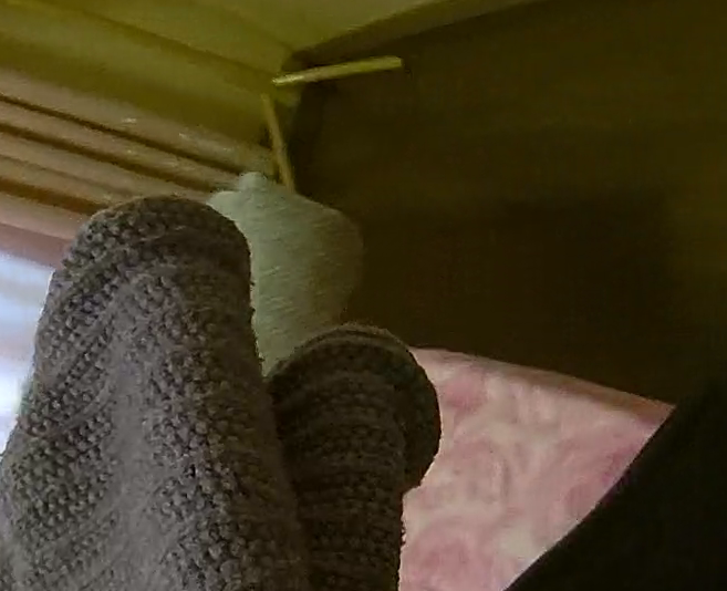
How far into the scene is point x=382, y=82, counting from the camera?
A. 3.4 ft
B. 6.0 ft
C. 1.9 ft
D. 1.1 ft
B
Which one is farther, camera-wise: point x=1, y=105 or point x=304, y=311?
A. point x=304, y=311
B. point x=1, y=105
B
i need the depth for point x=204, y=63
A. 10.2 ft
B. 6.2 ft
B
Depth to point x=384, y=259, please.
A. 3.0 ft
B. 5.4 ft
B
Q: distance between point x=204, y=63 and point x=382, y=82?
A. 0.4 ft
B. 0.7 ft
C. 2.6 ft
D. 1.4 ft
D
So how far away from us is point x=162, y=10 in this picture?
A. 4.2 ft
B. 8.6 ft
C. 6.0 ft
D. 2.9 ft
C
